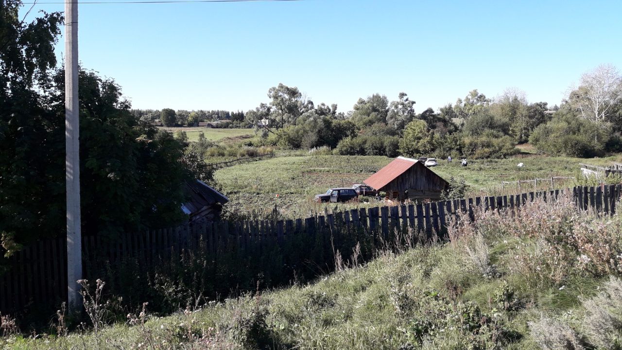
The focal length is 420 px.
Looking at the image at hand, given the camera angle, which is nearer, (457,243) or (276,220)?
(457,243)

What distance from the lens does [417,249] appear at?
7449mm

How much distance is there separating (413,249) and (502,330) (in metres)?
3.45

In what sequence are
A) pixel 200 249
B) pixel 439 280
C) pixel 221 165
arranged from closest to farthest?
1. pixel 439 280
2. pixel 200 249
3. pixel 221 165

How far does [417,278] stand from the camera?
5.83 metres

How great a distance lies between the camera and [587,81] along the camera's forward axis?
73688mm

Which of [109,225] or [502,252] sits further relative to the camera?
[109,225]

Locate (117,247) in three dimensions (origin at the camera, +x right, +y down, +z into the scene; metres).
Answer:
(-3.51, 1.32, 7.63)

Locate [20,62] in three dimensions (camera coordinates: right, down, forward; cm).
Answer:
(-548, -212, 795)

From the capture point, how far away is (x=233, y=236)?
8.42 m

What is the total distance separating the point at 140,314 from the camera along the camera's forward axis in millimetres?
3641

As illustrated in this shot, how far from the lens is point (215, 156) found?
2566 inches

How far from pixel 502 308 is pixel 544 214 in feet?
6.56

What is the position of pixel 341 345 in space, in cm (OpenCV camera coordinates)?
(30, 168, 414)

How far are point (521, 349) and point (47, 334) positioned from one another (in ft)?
19.6

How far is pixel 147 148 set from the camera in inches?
343

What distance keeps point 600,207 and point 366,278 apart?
24.8ft

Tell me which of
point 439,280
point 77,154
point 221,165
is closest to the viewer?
point 439,280

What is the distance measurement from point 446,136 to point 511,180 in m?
34.7

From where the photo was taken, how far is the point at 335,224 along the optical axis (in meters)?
8.95

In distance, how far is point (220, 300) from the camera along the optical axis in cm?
693

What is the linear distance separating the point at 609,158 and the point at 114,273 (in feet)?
219
